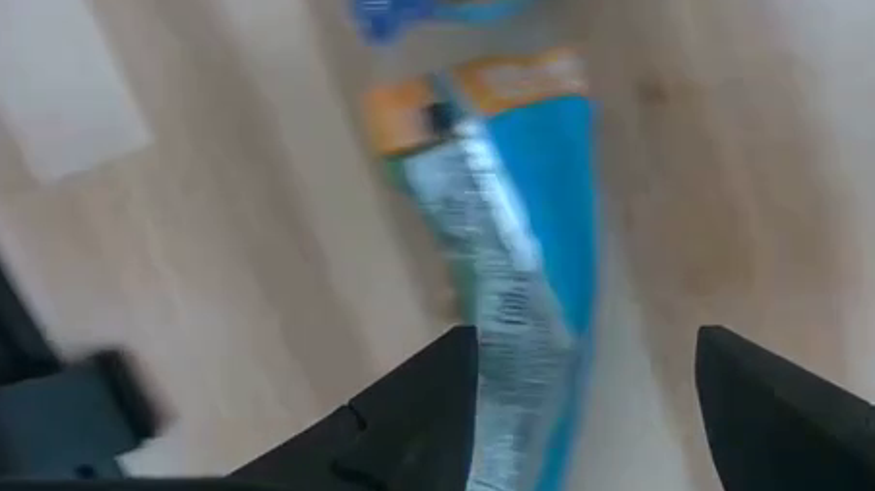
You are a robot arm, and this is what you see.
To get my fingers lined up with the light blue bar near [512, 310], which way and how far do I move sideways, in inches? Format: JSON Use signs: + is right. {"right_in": -0.5}
